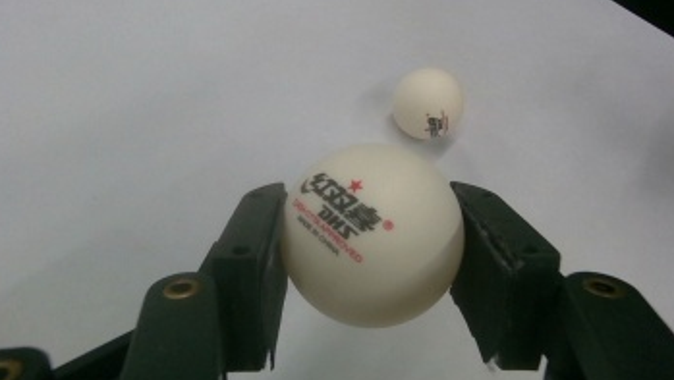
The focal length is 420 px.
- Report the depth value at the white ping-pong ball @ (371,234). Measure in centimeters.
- 6.9 cm.
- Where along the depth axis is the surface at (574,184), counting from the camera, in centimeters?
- 26.6 cm.
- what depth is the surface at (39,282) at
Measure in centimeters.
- 15.9 cm.
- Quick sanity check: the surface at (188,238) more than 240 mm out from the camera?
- No.
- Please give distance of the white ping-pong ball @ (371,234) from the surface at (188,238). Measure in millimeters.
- 136 mm.
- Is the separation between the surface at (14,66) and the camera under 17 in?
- Yes.
